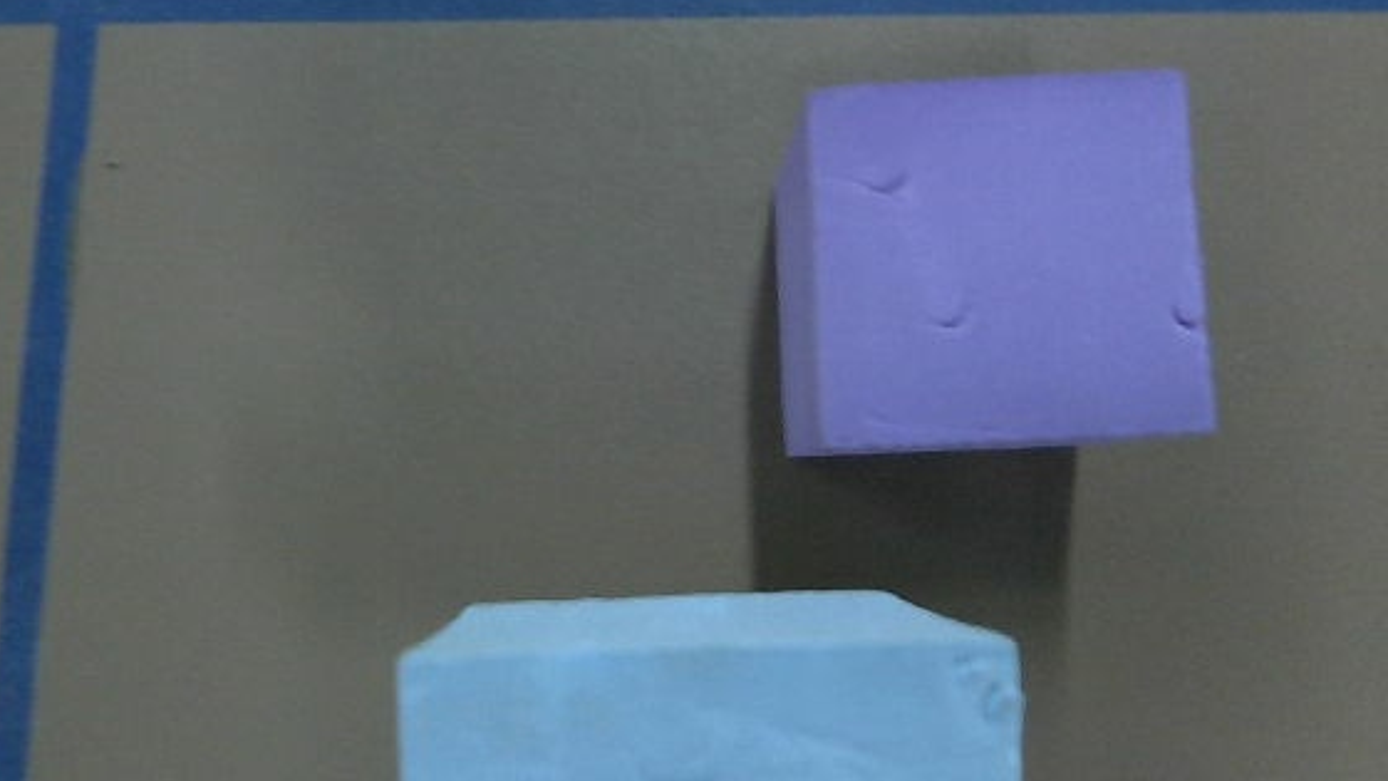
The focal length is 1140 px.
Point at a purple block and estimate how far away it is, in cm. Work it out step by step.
Position in the image: (987, 254)
Edge pixels: (981, 81), (1001, 445)
Span in the image = √((1001 − 981)² + (445 − 81)²) = 365 px
Physical span ≈ 6.0 cm
Depth = focal length × physical span ÷ span in the image = 1140 × 6.0 ÷ 365 = 18.7 cm
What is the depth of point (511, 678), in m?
0.137
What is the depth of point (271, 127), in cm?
25.7
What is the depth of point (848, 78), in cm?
25.0
